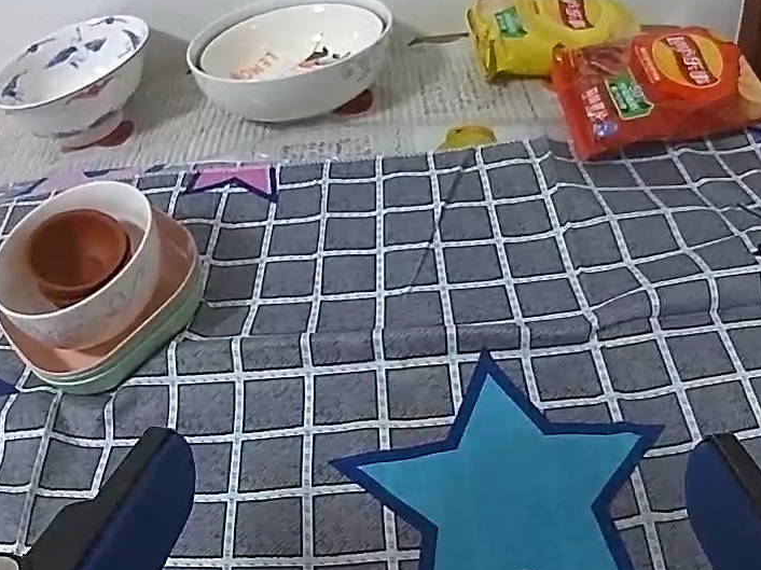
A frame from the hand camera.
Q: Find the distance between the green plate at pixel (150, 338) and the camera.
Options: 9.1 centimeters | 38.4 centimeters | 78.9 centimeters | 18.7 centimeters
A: 38.4 centimeters
